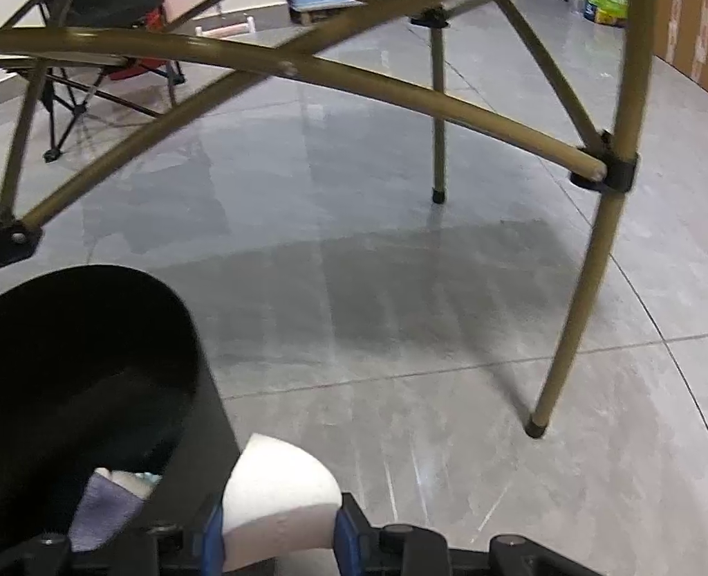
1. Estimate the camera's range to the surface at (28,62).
0.521 m
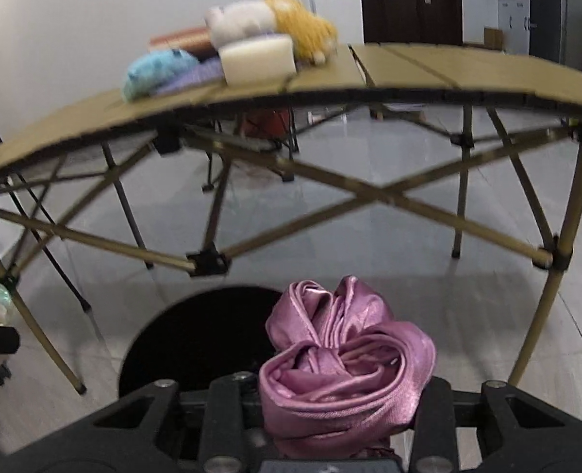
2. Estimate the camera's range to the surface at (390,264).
0.846 m
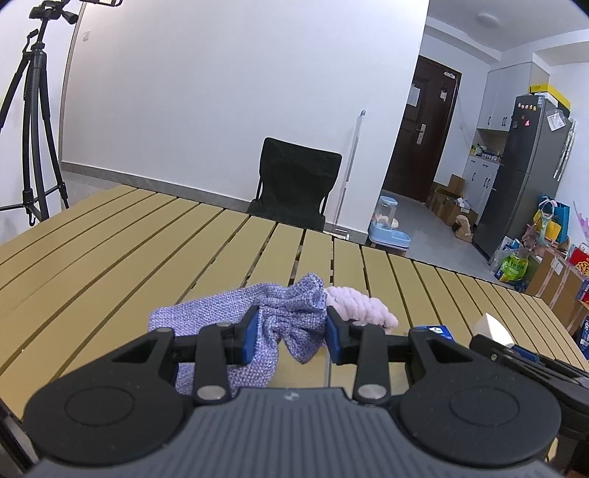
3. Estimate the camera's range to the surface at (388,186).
3.827 m
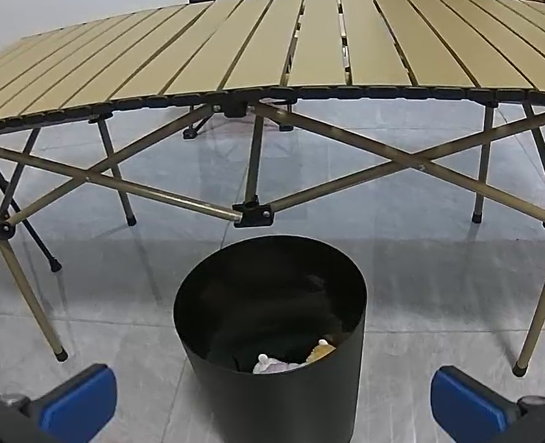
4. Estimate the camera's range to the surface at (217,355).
0.647 m
